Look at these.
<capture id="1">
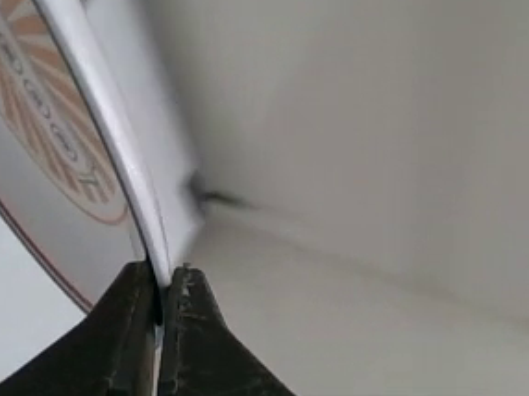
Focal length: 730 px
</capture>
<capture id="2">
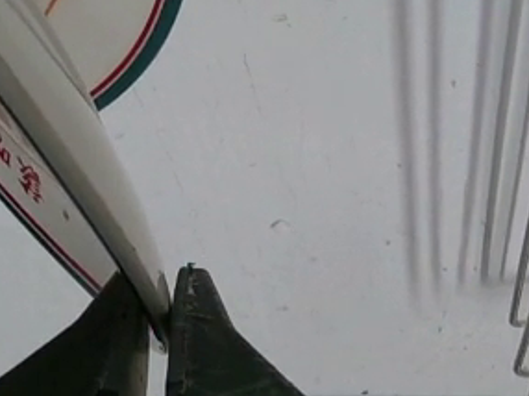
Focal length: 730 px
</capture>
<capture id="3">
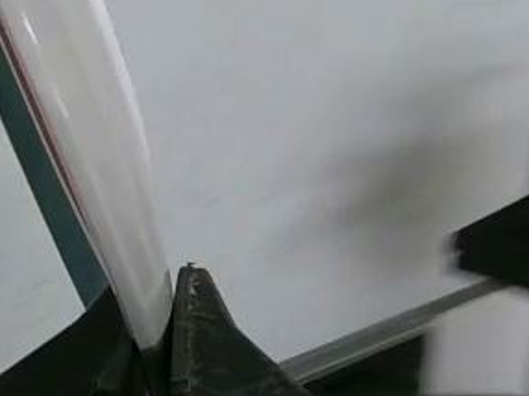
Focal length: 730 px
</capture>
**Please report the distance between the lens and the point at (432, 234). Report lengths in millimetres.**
692 mm

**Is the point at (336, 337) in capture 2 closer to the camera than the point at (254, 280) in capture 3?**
yes

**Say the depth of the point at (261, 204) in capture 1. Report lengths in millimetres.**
1121 mm

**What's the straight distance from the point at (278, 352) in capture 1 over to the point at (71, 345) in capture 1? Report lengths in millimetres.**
1002 mm

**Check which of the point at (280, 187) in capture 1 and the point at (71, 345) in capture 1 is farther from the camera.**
the point at (280, 187) in capture 1

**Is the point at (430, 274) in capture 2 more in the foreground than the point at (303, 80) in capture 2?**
no

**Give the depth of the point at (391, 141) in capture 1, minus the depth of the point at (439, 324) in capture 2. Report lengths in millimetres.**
412 mm

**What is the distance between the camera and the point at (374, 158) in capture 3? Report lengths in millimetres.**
615 mm

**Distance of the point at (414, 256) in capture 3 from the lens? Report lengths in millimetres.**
687 mm

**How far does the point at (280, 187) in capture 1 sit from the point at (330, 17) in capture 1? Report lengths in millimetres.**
369 mm

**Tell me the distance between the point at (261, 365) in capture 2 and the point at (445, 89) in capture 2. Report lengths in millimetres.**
214 mm

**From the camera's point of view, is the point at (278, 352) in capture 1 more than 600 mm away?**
yes

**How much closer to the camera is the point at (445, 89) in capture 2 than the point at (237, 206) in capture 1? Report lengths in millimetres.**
877 mm

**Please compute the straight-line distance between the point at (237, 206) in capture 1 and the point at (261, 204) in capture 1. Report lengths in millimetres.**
57 mm

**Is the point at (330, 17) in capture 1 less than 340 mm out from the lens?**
no

